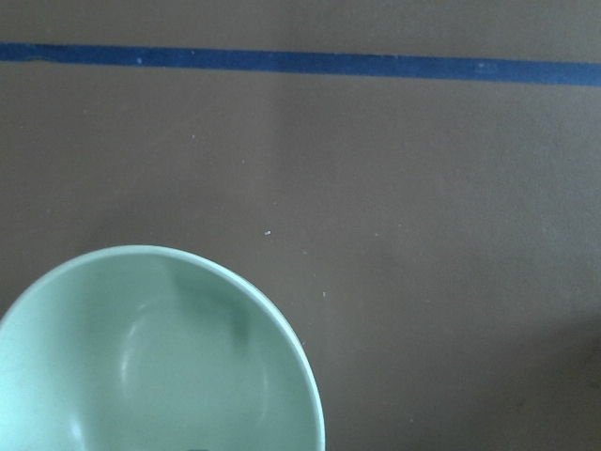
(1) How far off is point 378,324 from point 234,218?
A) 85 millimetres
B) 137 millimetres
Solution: A
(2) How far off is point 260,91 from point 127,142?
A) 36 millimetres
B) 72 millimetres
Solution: B
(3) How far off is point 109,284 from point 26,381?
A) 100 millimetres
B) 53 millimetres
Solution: B
